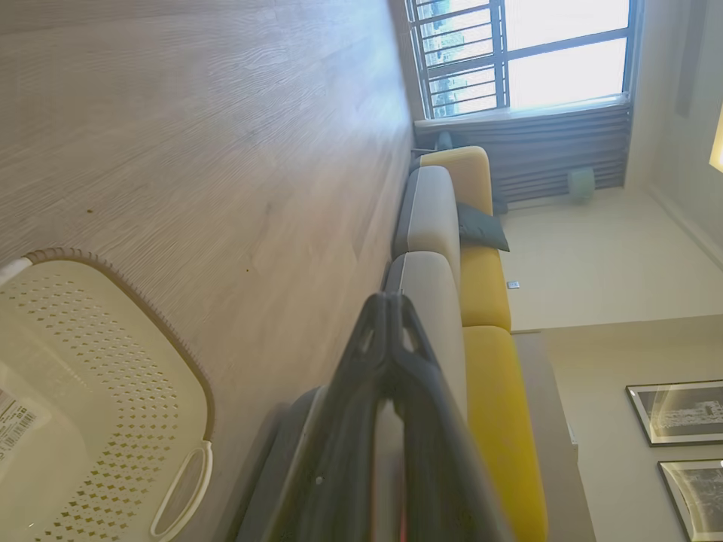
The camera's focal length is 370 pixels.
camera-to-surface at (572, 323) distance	2.7 m.
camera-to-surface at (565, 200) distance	4.0 m.
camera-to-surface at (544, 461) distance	2.0 m.
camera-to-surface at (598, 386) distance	2.7 m.
